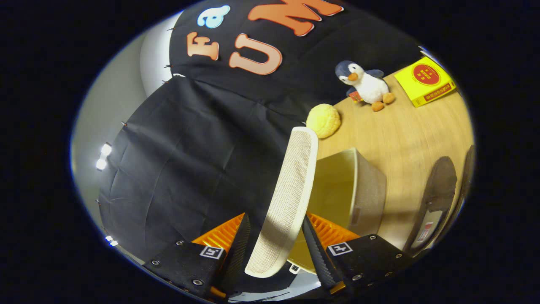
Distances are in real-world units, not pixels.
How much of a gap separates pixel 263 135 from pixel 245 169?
36.3 cm

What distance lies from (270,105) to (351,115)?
0.831m

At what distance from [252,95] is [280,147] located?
1.850 ft

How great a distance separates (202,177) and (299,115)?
0.944 m

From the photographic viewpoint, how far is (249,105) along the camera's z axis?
1.082 metres

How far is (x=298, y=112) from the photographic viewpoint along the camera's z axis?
3.592 ft

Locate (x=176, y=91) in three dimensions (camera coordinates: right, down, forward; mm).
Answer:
(-912, -709, 904)

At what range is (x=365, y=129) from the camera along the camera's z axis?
13.04 inches

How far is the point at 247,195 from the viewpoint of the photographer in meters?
0.879

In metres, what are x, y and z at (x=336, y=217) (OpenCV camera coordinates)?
(0.164, 0.183, 0.310)

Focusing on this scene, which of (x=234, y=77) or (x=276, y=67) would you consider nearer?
(x=276, y=67)

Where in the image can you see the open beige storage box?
(369, 190)

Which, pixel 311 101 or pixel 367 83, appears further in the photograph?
pixel 311 101

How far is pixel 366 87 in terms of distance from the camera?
31.0 cm

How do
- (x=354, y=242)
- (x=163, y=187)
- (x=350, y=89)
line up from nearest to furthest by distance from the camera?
1. (x=354, y=242)
2. (x=350, y=89)
3. (x=163, y=187)

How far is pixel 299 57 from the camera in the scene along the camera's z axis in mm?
546

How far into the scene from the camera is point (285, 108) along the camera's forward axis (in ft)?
3.616

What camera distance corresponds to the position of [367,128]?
32.6cm

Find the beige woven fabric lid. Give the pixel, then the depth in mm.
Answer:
(289, 198), 135 mm
